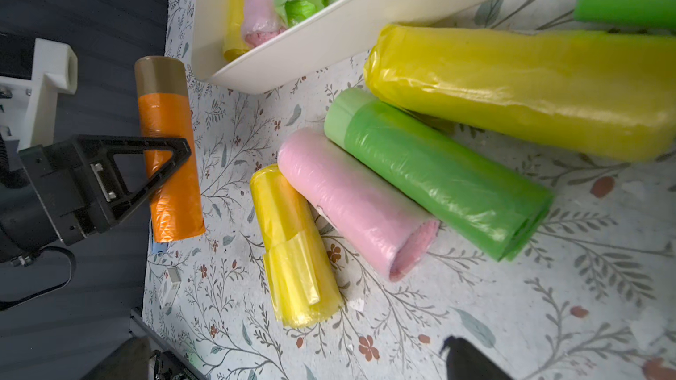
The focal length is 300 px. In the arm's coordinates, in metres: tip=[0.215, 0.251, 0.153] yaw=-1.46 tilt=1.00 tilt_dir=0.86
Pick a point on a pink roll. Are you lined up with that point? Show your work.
Pink roll: at (392, 231)
Going straight down, the gripper lands at: (466, 303)
Error right in the picture: about -0.021 m
Error up in the picture: about 0.042 m
Picture right, in the arm's axes = (cos(yaw), sin(yaw)) = (cos(-1.46), sin(-1.46)) = (0.111, -0.994)
Picture up, in the arm's axes = (-sin(yaw), cos(yaw)) = (0.994, 0.111)
Move = error right * picture right + error up * picture up = -0.021 * (0.111, -0.994) + 0.042 * (0.994, 0.111) = (0.039, 0.026) m
Goal = tip + move = (0.215, 0.251) + (0.039, 0.026) = (0.254, 0.277) m
Distance to move = sqrt(0.039^2 + 0.026^2) = 0.047 m
Lined up (within 0.02 m)? 0.047 >= 0.02, so no
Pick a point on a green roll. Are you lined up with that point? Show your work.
Green roll: at (484, 199)
Going straight down, the gripper lands at: (466, 303)
Error right in the picture: about 0.028 m
Error up in the picture: about 0.055 m
Picture right, in the arm's axes = (cos(yaw), sin(yaw)) = (cos(-1.46), sin(-1.46)) = (0.111, -0.994)
Picture up, in the arm's axes = (-sin(yaw), cos(yaw)) = (0.994, 0.111)
Move = error right * picture right + error up * picture up = 0.028 * (0.111, -0.994) + 0.055 * (0.994, 0.111) = (0.058, -0.022) m
Goal = tip + move = (0.215, 0.251) + (0.058, -0.022) = (0.273, 0.229) m
Distance to move = sqrt(0.058^2 + (-0.022)^2) = 0.062 m
Lined up (within 0.02 m)? 0.062 >= 0.02, so no
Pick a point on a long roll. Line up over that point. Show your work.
Long roll: at (597, 93)
Going straight down, the gripper lands at: (466, 303)
Error right in the picture: about 0.076 m
Error up in the picture: about 0.091 m
Picture right, in the arm's axes = (cos(yaw), sin(yaw)) = (cos(-1.46), sin(-1.46)) = (0.111, -0.994)
Picture up, in the arm's axes = (-sin(yaw), cos(yaw)) = (0.994, 0.111)
Move = error right * picture right + error up * picture up = 0.076 * (0.111, -0.994) + 0.091 * (0.994, 0.111) = (0.099, -0.065) m
Goal = tip + move = (0.215, 0.251) + (0.099, -0.065) = (0.314, 0.186) m
Distance to move = sqrt(0.099^2 + (-0.065)^2) = 0.118 m
Lined up already (within 0.02 m)? 0.118 >= 0.02, so no
